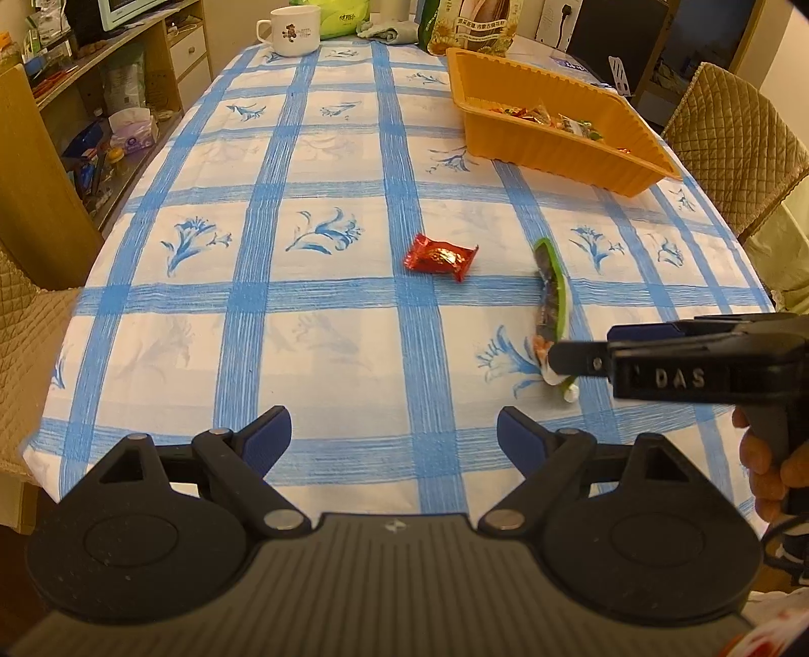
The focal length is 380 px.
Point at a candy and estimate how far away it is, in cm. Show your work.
Position in the image: (440, 256)
Edge pixels: (409, 250), (471, 265)
Apparent size = sqrt((471 - 409)**2 + (265 - 250)**2) = 64 px
Real size ~ 4.6 cm
Distance = focal length * real size / apparent size = 380 * 4.6 / 64 = 27.3 cm
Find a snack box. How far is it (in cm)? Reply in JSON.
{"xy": [539, 145], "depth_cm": 32.9}
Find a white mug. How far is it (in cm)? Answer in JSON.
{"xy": [290, 33], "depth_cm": 45.8}
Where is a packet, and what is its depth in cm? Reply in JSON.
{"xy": [550, 302], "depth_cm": 24.1}
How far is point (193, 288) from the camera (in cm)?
24.9
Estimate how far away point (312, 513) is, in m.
0.18
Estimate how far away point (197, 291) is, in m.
0.25
